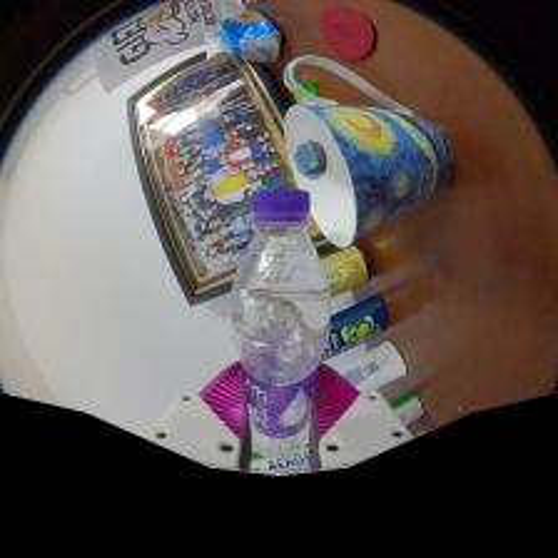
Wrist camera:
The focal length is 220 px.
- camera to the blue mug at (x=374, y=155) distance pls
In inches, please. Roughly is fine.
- 3 in
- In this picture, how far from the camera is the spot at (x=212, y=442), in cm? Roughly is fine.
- 6 cm
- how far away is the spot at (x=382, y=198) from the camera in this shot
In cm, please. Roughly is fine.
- 9 cm
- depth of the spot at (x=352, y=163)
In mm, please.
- 78 mm
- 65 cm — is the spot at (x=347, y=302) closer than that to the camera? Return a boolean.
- True
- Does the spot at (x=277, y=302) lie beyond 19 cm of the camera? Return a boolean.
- False
